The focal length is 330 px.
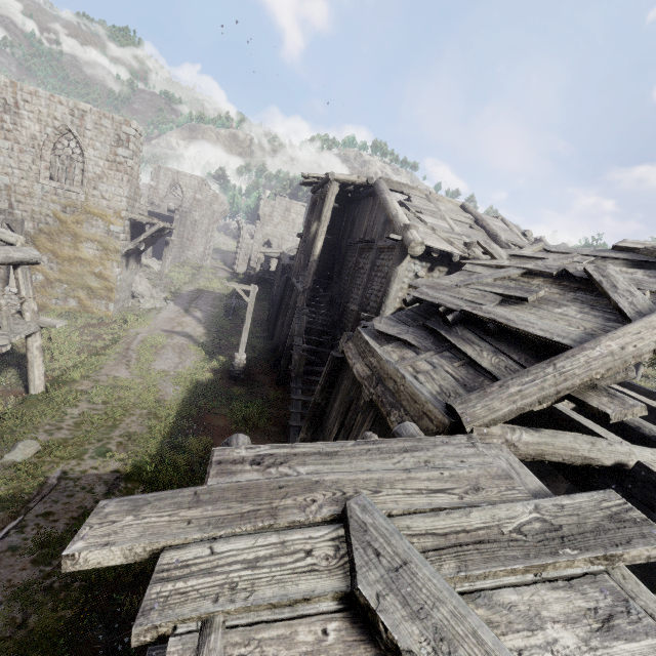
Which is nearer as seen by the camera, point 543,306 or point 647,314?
point 647,314

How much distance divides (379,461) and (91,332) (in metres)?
19.8

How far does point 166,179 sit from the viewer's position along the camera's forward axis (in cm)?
3991

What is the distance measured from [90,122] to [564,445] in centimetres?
2418

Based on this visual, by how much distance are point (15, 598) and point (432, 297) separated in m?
9.22

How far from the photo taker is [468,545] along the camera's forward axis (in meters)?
2.11

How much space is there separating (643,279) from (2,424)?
1549 cm

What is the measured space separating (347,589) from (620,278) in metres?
6.19

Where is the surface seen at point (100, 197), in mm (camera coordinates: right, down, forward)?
(-12849, -7396, 18562)

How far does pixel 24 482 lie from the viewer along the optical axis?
25.6 ft

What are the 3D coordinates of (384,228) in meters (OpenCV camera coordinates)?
(2.35, -4.13, 13.56)

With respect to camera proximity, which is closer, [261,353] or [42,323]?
[42,323]

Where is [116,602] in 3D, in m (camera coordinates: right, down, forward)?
(-3.85, 4.99, 5.97)

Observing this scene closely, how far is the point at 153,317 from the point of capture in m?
21.7

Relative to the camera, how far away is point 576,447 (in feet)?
13.2

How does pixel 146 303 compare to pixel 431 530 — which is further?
pixel 146 303

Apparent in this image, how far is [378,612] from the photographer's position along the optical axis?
164 centimetres

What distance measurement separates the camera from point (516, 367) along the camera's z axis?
182 inches

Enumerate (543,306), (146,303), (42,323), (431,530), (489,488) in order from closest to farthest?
(431,530) → (489,488) → (543,306) → (42,323) → (146,303)

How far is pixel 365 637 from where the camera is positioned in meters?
1.65

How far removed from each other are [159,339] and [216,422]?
8.22m

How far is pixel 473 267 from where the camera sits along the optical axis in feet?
25.8

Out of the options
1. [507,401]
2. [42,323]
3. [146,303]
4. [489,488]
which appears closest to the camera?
[489,488]
